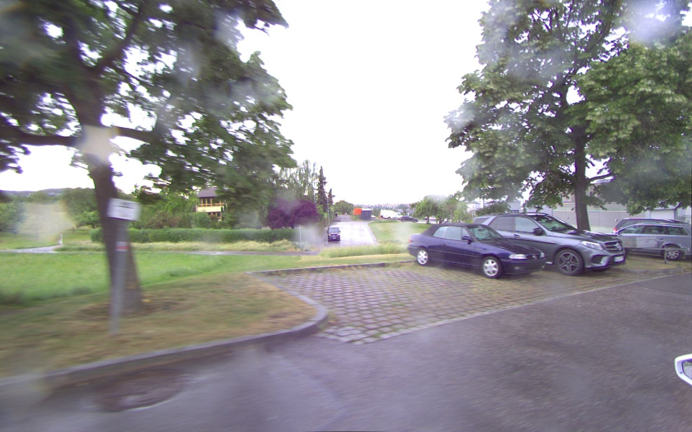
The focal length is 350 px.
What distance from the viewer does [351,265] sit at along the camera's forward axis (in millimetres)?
10349

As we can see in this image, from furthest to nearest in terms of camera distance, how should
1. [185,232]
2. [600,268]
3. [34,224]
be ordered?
[34,224] > [185,232] > [600,268]

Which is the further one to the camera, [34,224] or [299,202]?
[34,224]

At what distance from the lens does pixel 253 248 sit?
39566mm

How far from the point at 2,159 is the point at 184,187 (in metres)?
2.26

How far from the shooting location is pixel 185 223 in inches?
1934

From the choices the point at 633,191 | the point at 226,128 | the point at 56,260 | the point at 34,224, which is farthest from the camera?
the point at 34,224

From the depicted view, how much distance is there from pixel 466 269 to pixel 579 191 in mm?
6056

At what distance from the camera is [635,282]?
8.57 m

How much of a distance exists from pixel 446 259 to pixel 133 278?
8066mm

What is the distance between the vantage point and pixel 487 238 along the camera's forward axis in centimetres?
986

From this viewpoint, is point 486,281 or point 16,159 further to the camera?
point 486,281

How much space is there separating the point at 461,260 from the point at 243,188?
20.9 ft

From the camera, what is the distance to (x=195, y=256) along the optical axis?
29928 mm

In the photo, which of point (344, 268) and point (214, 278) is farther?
point (344, 268)

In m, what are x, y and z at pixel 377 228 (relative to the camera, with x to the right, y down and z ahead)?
(5.47, 1.73, 66.10)

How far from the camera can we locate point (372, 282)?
26.7 ft

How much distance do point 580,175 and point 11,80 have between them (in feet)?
48.7

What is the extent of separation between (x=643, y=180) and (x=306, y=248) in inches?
1236

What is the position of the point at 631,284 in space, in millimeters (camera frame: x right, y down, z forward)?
(6646, 1496, 8321)

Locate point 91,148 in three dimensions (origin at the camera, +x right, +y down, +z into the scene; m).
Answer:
(-3.58, -0.94, 4.94)

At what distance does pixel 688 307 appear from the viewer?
6260mm

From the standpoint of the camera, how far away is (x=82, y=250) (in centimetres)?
4071
